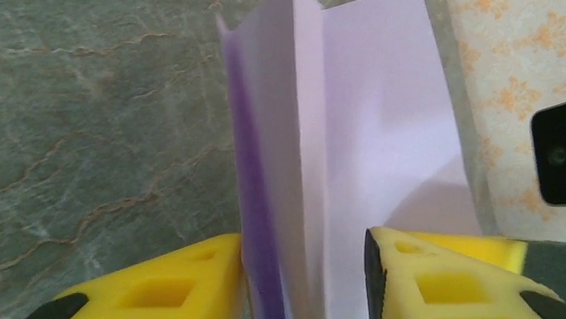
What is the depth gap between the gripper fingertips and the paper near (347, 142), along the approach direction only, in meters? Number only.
0.033
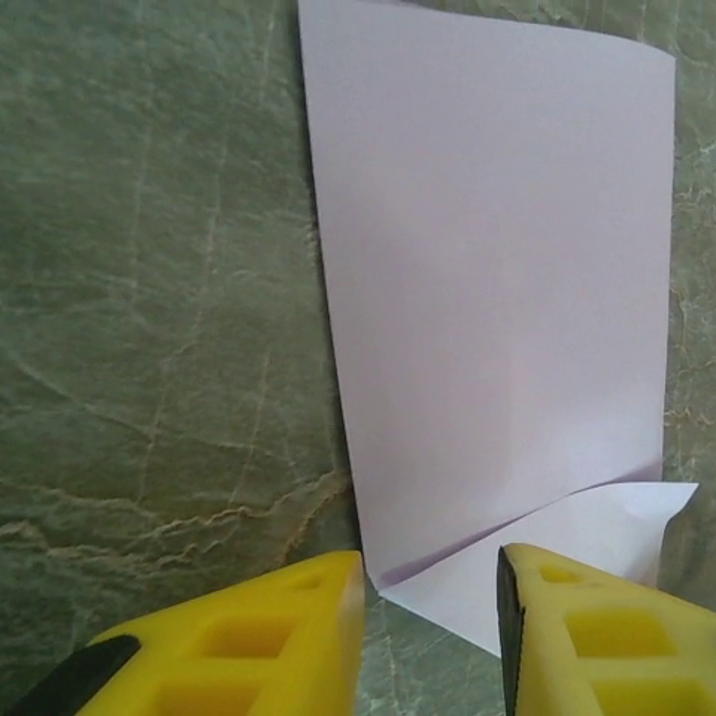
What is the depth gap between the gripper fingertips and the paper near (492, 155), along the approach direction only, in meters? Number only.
0.051
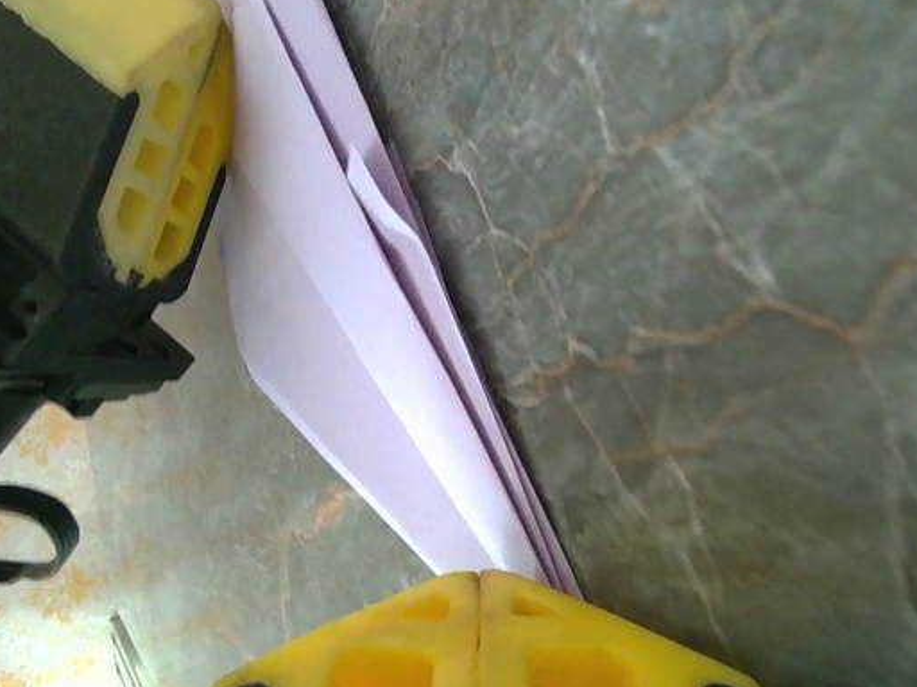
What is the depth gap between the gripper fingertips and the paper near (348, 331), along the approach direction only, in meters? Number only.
0.046
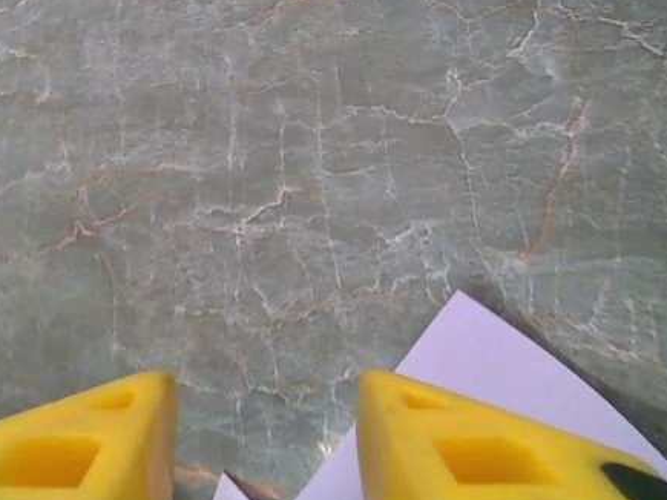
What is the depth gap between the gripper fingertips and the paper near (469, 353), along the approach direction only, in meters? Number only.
0.050
